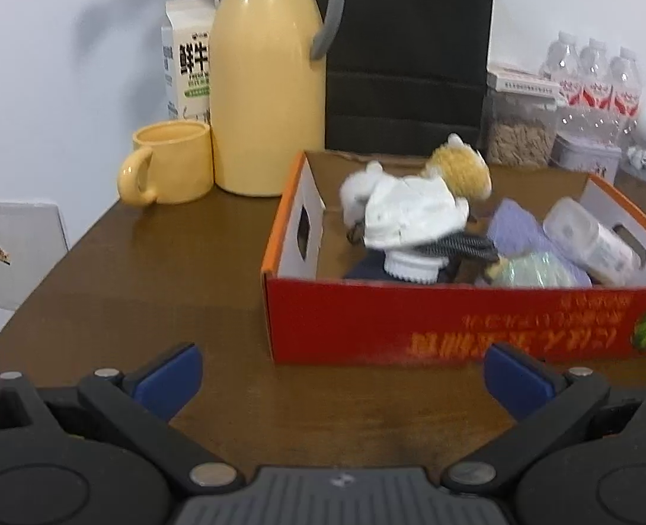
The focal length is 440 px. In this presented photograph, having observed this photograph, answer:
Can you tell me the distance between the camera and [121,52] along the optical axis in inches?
26.29

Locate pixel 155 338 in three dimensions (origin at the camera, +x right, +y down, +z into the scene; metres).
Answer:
(-0.122, 0.056, 0.305)

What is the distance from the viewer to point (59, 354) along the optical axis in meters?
0.282

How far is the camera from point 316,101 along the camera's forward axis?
0.482 m

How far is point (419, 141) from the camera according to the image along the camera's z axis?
602mm

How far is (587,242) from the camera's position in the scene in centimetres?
31.4

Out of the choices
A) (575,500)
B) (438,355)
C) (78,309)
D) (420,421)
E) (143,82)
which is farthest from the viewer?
(143,82)

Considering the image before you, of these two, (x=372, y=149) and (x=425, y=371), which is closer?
(x=425, y=371)

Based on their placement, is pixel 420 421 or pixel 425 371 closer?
pixel 420 421

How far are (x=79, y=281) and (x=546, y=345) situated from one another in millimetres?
382

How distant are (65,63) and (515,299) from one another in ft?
2.782

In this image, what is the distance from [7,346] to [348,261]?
11.90 inches

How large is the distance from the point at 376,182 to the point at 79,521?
355 mm

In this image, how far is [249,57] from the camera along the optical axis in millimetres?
427

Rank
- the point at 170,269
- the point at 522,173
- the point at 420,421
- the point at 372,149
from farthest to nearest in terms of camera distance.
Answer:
the point at 372,149, the point at 522,173, the point at 170,269, the point at 420,421

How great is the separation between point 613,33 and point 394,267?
26.16 inches

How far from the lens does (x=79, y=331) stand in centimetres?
30.5

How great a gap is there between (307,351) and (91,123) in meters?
0.715

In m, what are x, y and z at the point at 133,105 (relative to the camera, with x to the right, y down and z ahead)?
(-0.349, -0.280, 0.720)

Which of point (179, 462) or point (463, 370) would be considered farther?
point (463, 370)

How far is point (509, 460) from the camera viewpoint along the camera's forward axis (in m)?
0.064

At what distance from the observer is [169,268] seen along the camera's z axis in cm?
38.2

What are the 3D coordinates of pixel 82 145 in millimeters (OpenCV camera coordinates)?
(-482, -225, 767)
